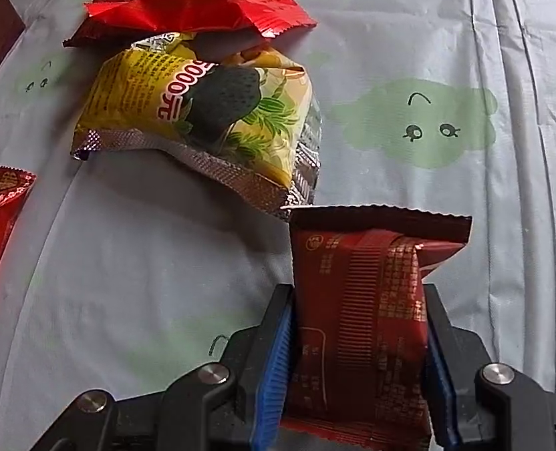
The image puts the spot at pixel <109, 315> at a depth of 6 inches.
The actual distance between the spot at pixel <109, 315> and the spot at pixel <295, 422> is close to 3 inches.
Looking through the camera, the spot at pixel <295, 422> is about 4 inches away.
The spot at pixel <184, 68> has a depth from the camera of 6 inches.
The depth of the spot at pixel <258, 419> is 3 inches.
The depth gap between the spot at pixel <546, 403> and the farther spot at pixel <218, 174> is 3 inches.
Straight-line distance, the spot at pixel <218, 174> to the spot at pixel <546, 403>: 5 inches.
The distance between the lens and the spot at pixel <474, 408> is 3 inches.
